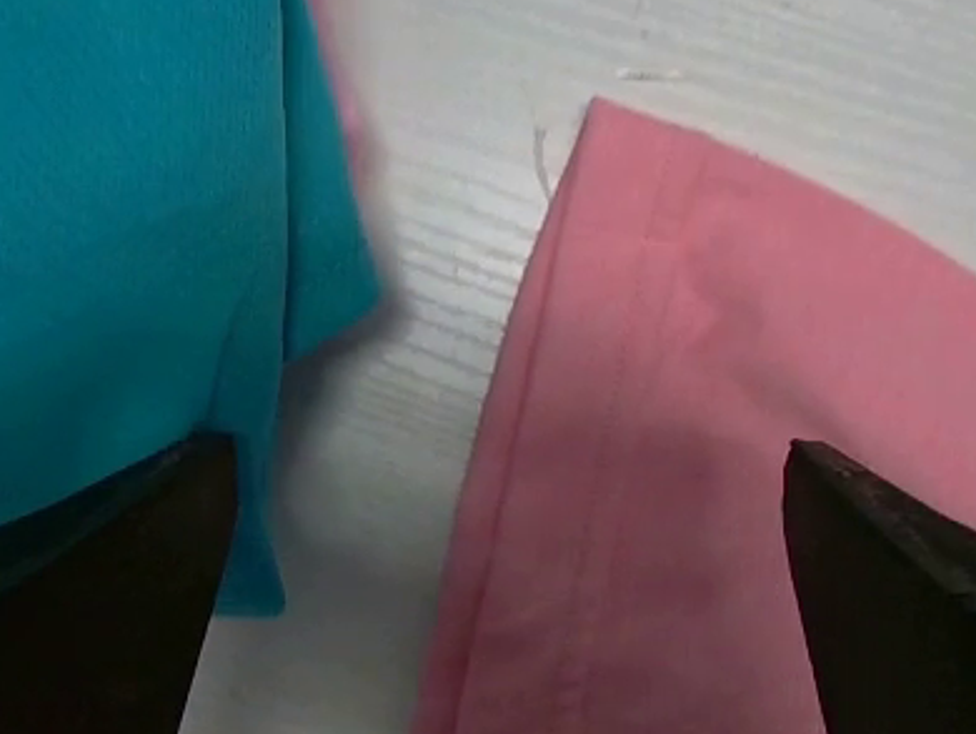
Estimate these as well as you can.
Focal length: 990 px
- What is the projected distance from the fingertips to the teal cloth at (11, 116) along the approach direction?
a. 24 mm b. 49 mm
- a
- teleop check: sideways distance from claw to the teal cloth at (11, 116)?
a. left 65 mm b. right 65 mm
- a
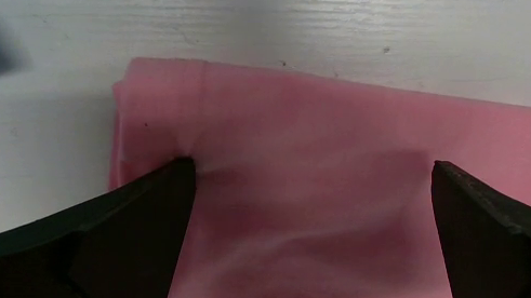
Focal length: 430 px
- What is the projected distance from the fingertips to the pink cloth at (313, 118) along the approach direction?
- 16 mm
